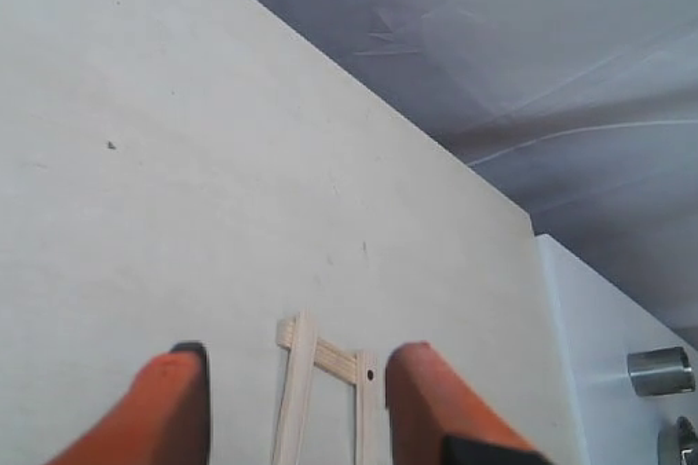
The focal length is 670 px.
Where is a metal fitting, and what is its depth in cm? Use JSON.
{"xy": [662, 372], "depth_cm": 110.6}
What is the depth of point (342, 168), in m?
0.607
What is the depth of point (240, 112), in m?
0.509
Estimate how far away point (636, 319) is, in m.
1.287
